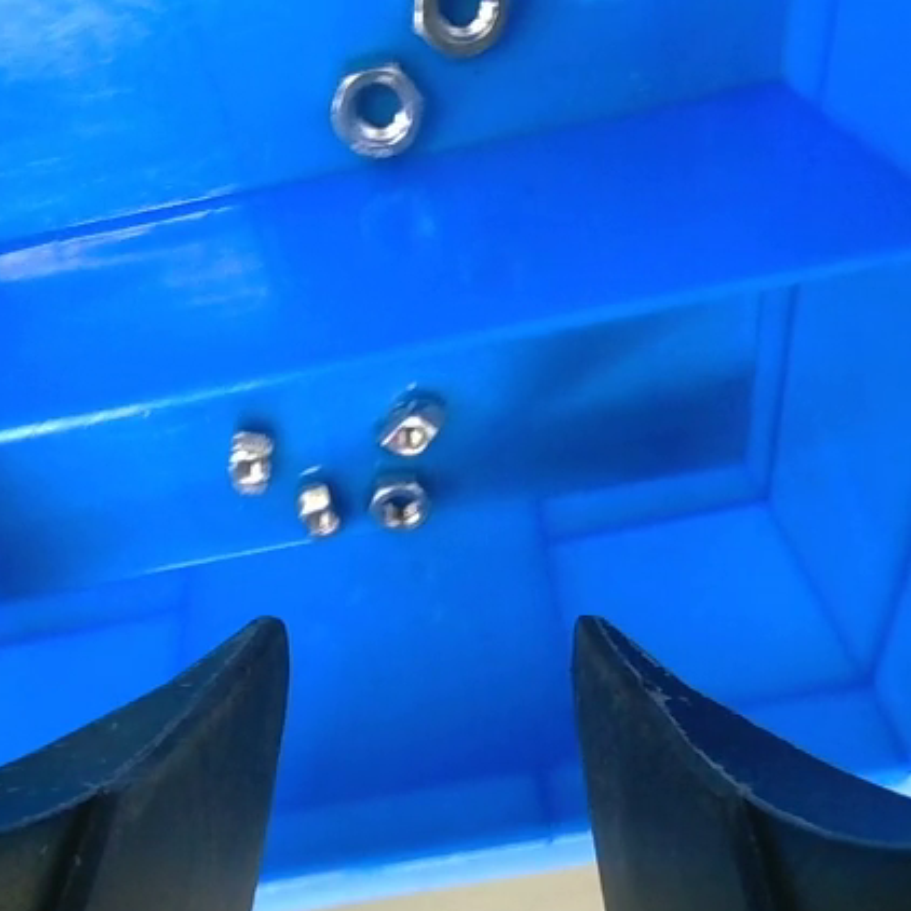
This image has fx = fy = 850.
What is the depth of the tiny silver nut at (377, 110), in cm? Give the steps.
Real size ≈ 1.4 cm
Edges: (331, 110), (422, 110)
Apparent size = 422 - 331 = 91 px
Depth = focal length * real size / apparent size = 850 * 1.4 / 91 = 13.1 cm
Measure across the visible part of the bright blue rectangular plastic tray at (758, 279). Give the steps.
Real size ≈ 13.5 cm
Edges: (449, 61), (449, 881)
Apparent size = 881 - 61 = 820 px
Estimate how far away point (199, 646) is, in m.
0.181
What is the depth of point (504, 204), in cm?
12.4
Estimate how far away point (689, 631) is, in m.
0.162
